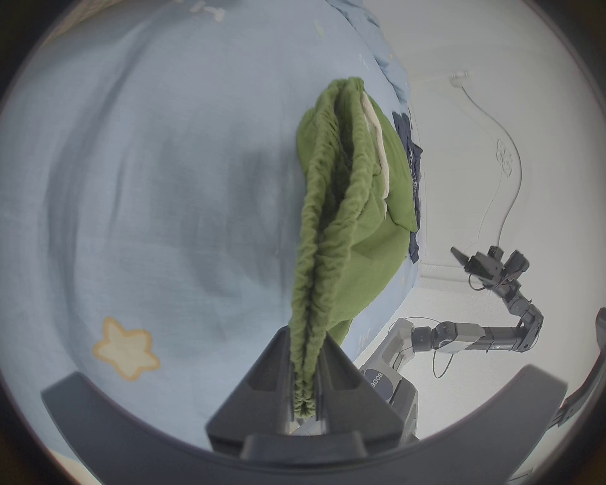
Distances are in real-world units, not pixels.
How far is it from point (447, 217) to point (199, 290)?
106.0cm

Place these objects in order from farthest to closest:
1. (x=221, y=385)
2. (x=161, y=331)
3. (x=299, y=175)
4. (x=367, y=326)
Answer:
(x=367, y=326) → (x=299, y=175) → (x=221, y=385) → (x=161, y=331)

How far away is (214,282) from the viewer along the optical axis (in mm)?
86

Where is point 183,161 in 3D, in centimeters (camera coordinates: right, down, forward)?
(-6.3, -4.3, 6.9)

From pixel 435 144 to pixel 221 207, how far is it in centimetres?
120.3

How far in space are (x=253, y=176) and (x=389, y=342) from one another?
1.604 ft

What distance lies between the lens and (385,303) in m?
0.349

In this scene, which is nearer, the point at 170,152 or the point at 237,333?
the point at 170,152

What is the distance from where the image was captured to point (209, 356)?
0.080 meters

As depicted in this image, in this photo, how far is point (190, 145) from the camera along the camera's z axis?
7.0 cm

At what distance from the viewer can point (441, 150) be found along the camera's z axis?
70.2 centimetres

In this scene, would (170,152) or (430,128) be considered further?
(430,128)

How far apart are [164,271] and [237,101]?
114 mm

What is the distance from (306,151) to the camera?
0.125 meters

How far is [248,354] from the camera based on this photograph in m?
0.100

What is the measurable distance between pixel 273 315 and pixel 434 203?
3.367 feet

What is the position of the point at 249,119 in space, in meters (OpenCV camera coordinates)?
(-0.037, -0.085, 0.094)

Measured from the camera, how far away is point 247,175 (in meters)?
0.099

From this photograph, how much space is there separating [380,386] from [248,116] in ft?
1.320

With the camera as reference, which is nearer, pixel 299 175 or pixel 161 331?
pixel 161 331

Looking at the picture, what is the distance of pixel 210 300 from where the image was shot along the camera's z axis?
8.4 cm

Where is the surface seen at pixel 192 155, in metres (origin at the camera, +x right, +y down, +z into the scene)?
(-0.060, -0.048, 0.072)

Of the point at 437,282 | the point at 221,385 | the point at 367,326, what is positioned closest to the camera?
the point at 221,385
